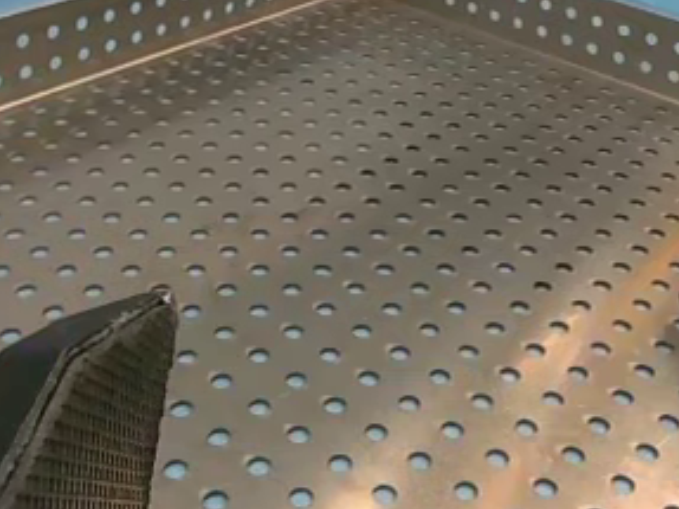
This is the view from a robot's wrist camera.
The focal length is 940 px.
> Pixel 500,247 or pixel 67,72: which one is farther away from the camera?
pixel 67,72
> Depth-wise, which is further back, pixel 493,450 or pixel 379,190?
pixel 379,190
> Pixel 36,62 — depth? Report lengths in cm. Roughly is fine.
~42 centimetres
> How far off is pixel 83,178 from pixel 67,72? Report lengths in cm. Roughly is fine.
~9 centimetres
